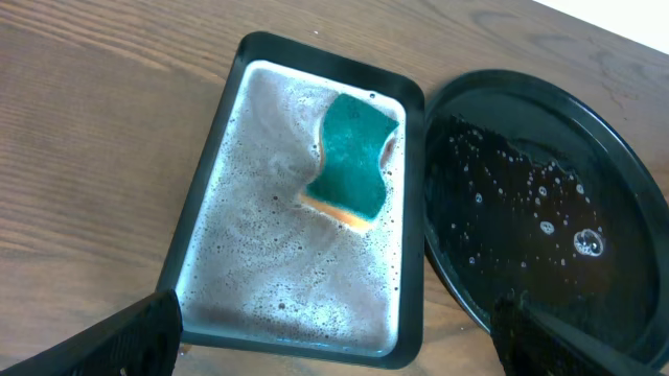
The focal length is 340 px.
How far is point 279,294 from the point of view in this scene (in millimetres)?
263

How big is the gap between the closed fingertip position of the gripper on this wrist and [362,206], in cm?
19.4

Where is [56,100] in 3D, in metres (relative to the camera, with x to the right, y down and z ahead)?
(-0.232, -0.073, 0.279)

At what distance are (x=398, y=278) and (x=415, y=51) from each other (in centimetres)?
29.3

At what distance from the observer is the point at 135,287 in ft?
0.806

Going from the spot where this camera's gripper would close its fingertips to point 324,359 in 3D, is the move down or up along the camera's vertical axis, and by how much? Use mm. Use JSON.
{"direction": "down", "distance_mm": 93}

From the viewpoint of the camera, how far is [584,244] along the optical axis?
38.3 centimetres

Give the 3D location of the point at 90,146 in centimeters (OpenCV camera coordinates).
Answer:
(-20.0, -3.4, 27.3)

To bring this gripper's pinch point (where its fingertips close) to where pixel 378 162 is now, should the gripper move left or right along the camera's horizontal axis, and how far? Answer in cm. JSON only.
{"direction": "right", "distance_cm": 4.1}

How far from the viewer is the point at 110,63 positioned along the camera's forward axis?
306 millimetres

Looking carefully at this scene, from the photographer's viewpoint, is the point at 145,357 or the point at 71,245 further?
the point at 71,245

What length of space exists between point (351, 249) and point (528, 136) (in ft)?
0.954

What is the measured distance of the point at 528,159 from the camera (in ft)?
1.346

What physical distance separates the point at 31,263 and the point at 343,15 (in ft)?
1.298

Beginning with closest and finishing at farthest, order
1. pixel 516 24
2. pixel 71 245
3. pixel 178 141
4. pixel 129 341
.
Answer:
pixel 129 341 → pixel 71 245 → pixel 178 141 → pixel 516 24

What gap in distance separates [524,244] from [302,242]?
0.239m

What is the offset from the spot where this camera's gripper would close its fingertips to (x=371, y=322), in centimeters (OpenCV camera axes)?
(2.9, 7.4, 17.9)

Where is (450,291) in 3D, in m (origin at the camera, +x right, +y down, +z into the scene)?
(0.105, 0.095, 0.312)

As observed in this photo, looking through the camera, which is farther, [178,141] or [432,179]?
[432,179]

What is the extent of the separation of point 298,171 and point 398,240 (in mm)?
111

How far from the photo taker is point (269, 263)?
270 mm

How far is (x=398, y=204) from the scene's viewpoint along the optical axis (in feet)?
1.064

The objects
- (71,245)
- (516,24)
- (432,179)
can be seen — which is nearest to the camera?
(71,245)

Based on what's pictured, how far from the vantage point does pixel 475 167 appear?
380 millimetres

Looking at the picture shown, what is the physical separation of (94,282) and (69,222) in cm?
5.0

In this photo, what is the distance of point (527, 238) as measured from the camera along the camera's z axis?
0.362 m

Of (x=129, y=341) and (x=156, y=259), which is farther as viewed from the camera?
(x=156, y=259)
